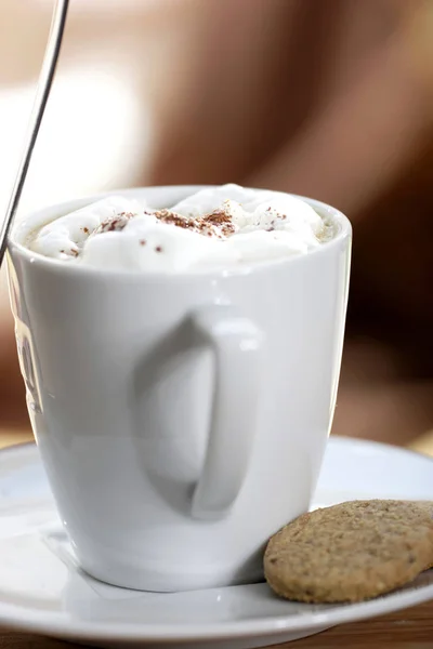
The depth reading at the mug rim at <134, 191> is 469 millimetres.
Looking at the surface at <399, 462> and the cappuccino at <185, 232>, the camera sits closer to the cappuccino at <185, 232>.
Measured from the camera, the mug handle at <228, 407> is 380 millimetres away.
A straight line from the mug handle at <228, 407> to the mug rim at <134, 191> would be 110 millimetres long.
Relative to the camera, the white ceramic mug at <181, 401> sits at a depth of 396 millimetres.
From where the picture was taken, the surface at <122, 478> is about 410 millimetres away.
